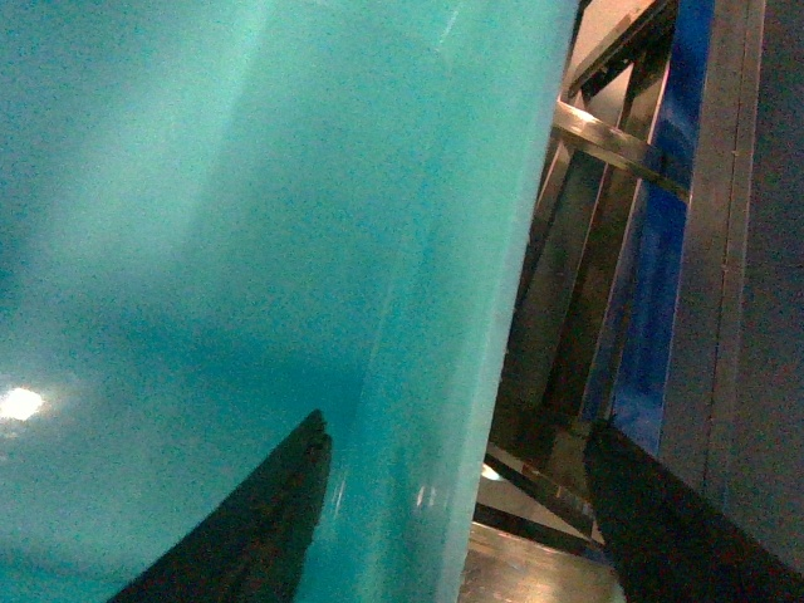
- How far am I from the bin at pixel x=190, y=251, measured at the fingertips?
- roughly 4.2 inches
